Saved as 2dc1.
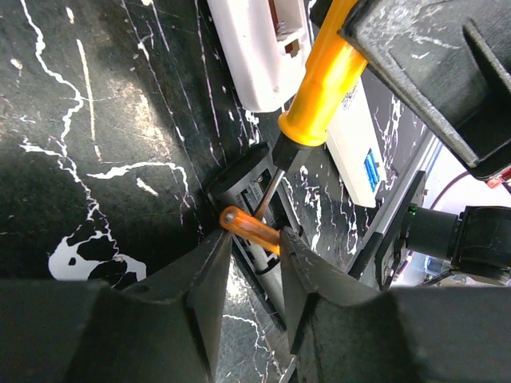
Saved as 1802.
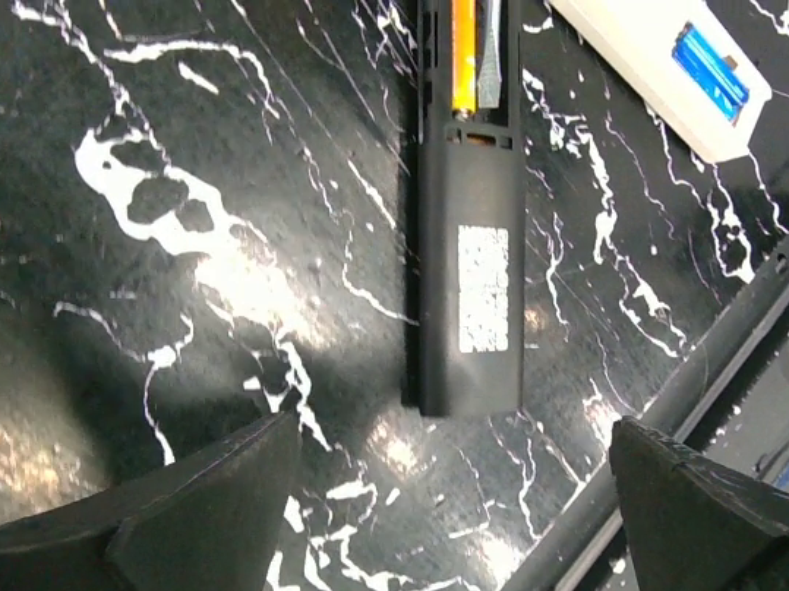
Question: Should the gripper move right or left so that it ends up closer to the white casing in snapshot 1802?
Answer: Right

